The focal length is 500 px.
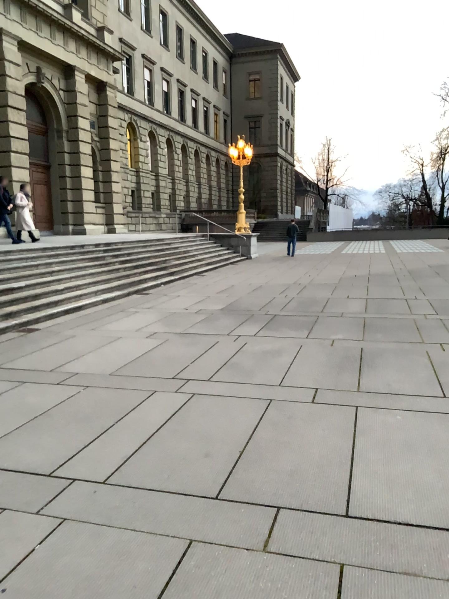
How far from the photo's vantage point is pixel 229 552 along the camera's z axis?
2.43 meters

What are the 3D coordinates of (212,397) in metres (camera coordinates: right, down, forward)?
(-0.10, 0.97, 4.62)

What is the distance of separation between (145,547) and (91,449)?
125 centimetres

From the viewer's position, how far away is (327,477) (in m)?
3.11

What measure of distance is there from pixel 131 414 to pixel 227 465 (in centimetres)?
126

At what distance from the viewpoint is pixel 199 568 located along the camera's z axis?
2322mm

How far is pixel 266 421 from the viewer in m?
4.04

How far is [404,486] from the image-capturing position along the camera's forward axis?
2.98 metres

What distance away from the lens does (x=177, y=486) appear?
304cm

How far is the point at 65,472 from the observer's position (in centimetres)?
324

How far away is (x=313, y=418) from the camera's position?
13.3 ft

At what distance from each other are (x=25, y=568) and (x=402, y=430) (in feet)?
8.85

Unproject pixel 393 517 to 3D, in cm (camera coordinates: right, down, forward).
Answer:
(91, 120, 268)

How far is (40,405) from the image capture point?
452cm

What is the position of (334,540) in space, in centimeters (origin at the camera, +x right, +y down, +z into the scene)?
(55, 124, 249)
